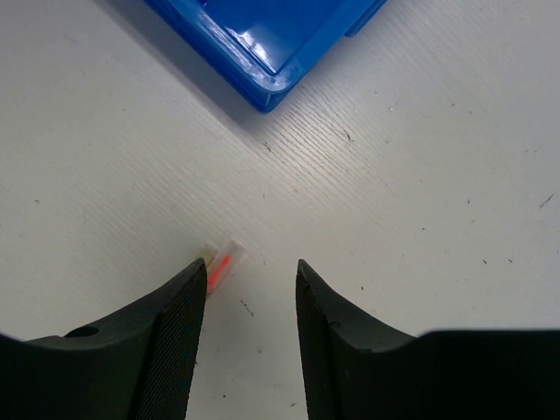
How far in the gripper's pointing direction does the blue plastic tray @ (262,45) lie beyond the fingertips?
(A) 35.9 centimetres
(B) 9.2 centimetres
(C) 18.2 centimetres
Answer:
(C) 18.2 centimetres
